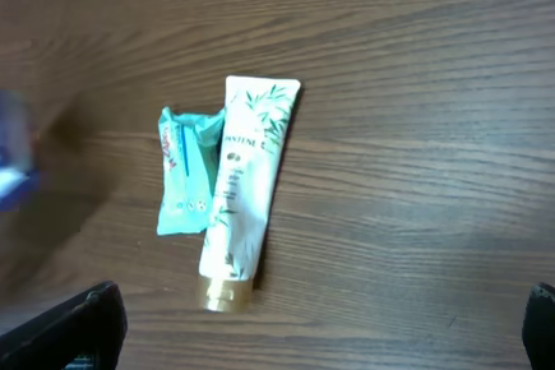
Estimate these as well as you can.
How far do the fingertips need to slide left or right to match up with the teal packet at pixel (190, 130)? No need to be exact. Reply in plain English. The TCP must translate sideways to align with the teal packet, by 0.13m to the left.
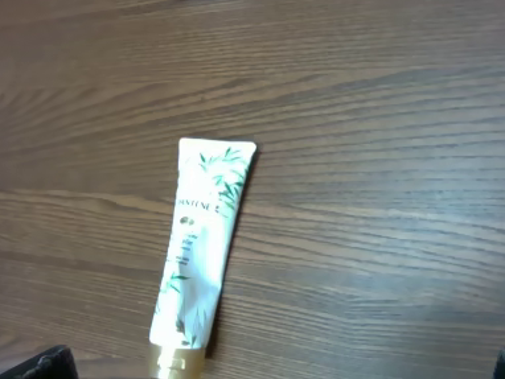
How far do the fingertips need to slide left or right to match up with the white tube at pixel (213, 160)? No need to be exact. Reply in plain English. The TCP must translate sideways to align with the white tube, by 0.06m to the left.
